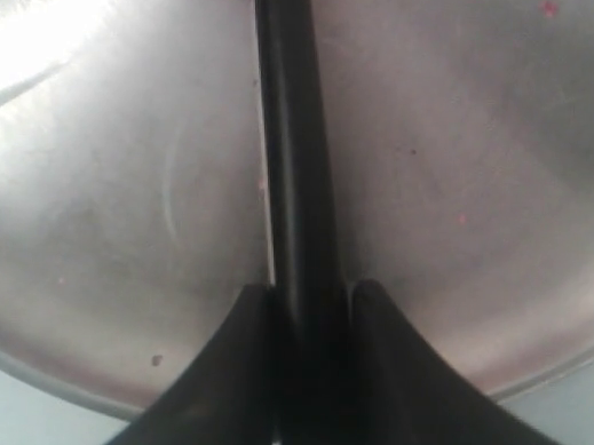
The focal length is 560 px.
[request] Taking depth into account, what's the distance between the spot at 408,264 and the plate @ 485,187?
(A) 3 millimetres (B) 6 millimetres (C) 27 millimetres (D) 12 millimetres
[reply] C
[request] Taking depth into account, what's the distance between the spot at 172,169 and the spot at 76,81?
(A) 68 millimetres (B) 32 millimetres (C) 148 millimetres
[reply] B
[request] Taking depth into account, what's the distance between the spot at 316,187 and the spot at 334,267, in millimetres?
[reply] 17 millimetres
